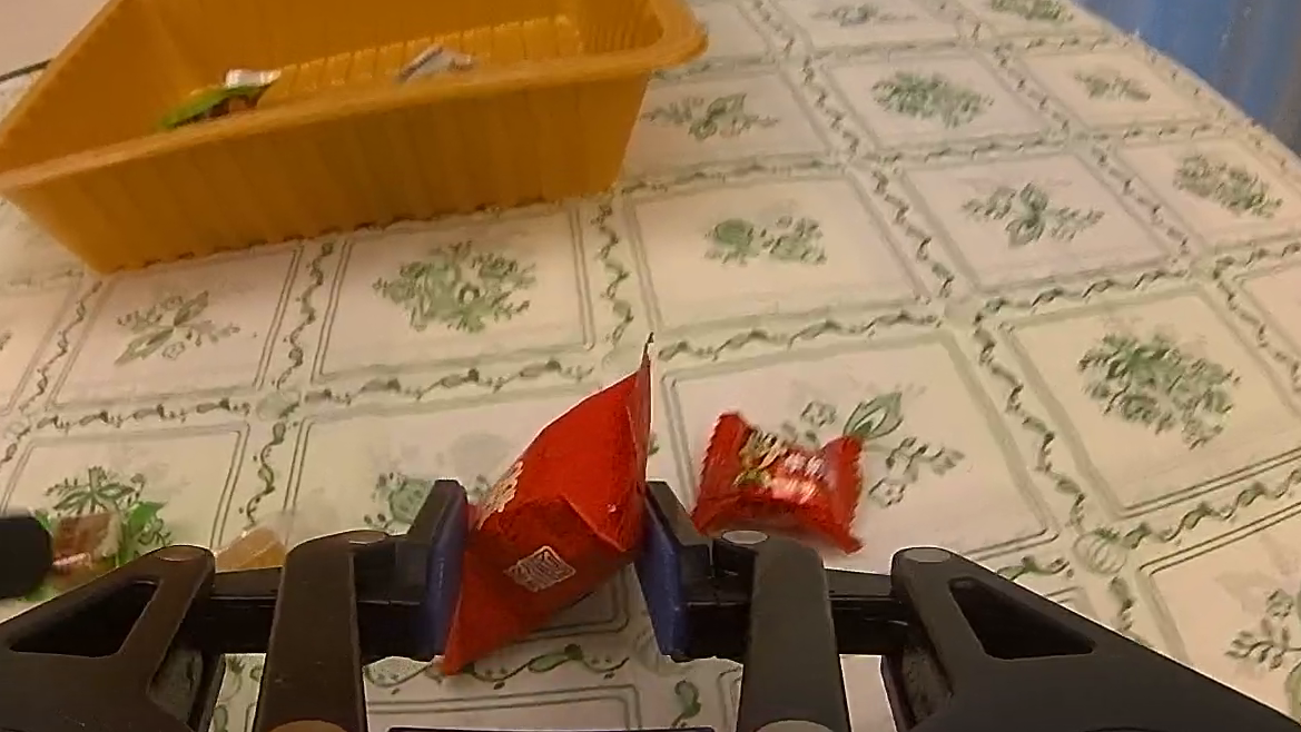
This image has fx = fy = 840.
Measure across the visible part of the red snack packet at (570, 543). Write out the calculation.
Real size ≈ 2.4 cm
Edge pixels: (510, 470), (604, 583)
Size in the image = √((604 − 510)² + (583 − 470)²) = 147 px
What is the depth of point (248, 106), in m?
0.365
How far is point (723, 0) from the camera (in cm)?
42.2
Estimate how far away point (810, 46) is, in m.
0.370
